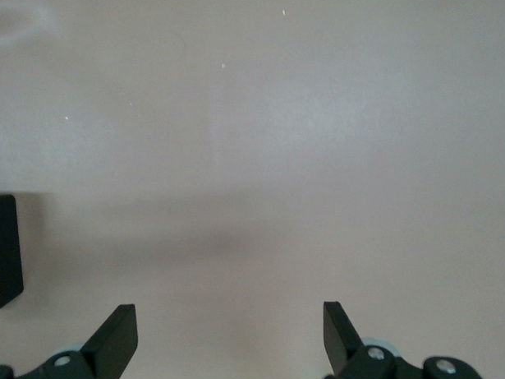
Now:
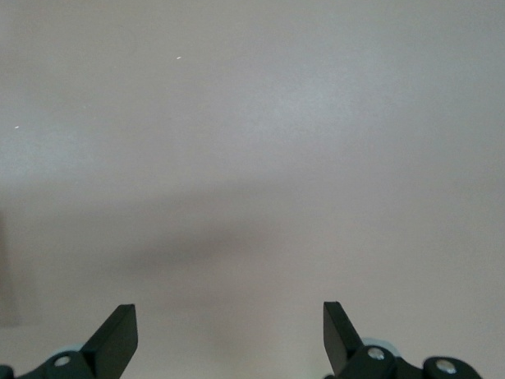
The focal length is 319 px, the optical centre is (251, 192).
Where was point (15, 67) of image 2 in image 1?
[71, 62]
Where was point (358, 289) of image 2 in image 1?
[373, 297]
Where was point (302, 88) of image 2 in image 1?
[336, 103]
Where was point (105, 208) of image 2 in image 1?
[140, 200]
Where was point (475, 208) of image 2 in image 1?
[491, 229]
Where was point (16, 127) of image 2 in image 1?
[66, 117]
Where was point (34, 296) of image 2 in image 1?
[65, 278]
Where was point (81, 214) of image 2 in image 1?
[117, 204]
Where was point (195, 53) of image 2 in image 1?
[239, 63]
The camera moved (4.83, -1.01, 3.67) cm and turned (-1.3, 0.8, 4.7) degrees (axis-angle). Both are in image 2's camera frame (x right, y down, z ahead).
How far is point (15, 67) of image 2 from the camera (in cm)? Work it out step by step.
Same point in image 1: (71, 62)
Lens distortion: small
Corrected for the turn = (71, 62) rotated by (1.3, -0.8, -4.7) degrees = (53, 68)
Shift in x = 53 − 15 = 38 px
Pixels from centre = 53 − 251 = -198 px
Depth = (focal length × move right − pixels from centre × move ahead) ÷ shift = (319 × 4.83 − (-198) × 3.67) ÷ 38 = (1540.77 − (-726.66)) ÷ 38 = 2267.43 ÷ 38 = 59.7 cm
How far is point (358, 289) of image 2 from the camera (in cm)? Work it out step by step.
Same point in image 1: (373, 297)
Lens distortion: small
Corrected for the turn = (373, 297) rotated by (1.3, -0.8, -4.7) degrees = (375, 278)
Shift in x = 375 − 358 = 17 px
Pixels from centre = 375 − 251 = 124 px
Depth = (focal length × move right − pixels from centre × move ahead) ÷ shift = (319 × 4.83 − 124 × 3.67) ÷ 17 = (1540.77 − 455.08) ÷ 17 = 1085.69 ÷ 17 = 63.9 cm
